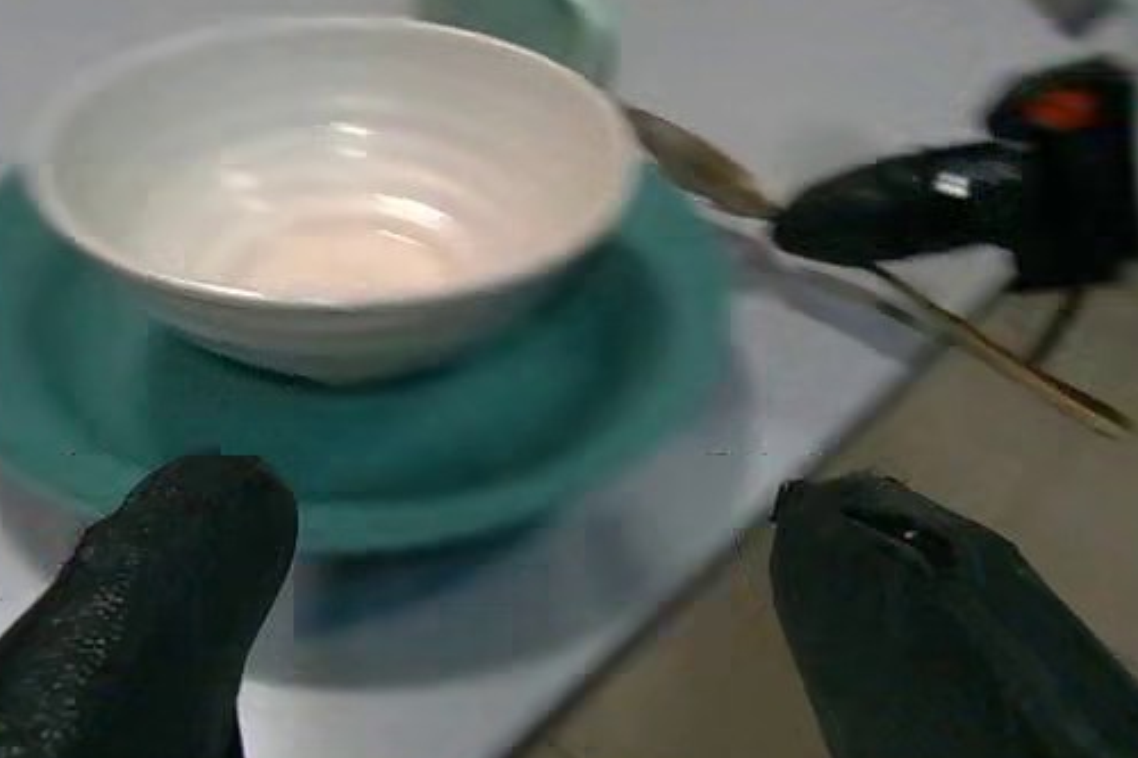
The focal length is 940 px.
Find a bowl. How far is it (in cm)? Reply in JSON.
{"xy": [344, 196], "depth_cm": 29.3}
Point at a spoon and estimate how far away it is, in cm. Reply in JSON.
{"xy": [683, 155], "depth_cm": 33.1}
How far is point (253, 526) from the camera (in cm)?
8.9
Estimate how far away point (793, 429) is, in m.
0.26
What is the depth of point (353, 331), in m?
0.20
